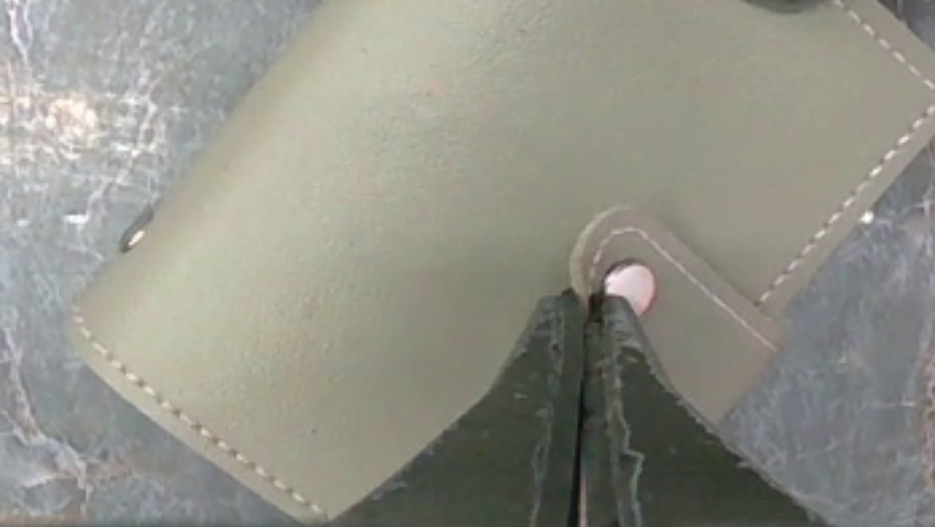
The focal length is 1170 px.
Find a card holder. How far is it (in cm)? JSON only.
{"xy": [527, 87], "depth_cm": 15.3}
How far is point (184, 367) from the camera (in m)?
0.151
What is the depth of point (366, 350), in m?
0.155
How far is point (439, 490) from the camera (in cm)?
8.4
